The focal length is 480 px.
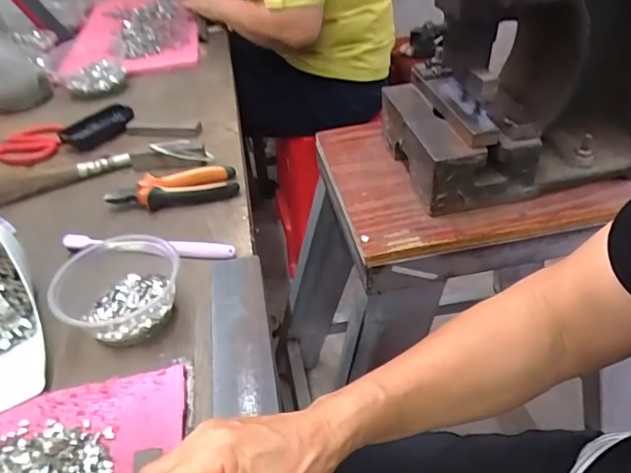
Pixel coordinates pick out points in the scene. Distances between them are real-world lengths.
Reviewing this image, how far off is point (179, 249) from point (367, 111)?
888 millimetres

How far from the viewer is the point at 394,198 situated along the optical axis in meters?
0.613

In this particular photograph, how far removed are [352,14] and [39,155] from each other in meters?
0.703

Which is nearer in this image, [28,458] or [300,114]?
[28,458]

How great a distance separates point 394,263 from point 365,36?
73.4 cm

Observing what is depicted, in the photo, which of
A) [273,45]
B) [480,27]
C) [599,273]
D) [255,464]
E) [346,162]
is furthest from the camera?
[273,45]

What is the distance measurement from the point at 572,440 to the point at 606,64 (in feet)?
1.370

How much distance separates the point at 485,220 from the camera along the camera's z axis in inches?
22.28

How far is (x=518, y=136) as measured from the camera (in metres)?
0.548

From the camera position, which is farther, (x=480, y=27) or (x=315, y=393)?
(x=315, y=393)

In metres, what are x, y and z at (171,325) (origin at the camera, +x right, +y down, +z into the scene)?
(-0.131, 0.081, 0.437)

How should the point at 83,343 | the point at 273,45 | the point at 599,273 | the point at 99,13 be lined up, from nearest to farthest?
1. the point at 599,273
2. the point at 83,343
3. the point at 273,45
4. the point at 99,13

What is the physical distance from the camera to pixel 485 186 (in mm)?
566

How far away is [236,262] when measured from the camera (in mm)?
479

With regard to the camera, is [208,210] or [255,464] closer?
[255,464]

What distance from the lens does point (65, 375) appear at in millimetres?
404

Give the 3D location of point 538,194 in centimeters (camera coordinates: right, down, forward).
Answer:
(27.1, -5.1, 58.6)

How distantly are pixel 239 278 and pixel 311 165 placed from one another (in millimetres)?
898

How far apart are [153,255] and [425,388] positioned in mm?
281

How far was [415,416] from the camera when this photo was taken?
33.2 cm

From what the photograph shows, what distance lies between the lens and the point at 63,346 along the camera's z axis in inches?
16.18

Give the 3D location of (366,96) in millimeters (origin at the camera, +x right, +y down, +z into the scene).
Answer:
(131, -361, 1238)

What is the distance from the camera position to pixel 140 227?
0.555 metres
